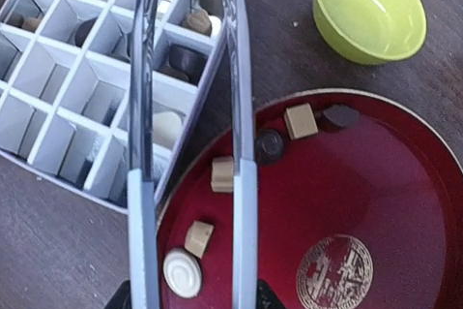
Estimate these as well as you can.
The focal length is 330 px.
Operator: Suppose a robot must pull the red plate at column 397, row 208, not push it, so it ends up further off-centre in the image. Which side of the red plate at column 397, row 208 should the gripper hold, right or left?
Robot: Right
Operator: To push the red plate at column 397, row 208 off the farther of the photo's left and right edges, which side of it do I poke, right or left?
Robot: Right
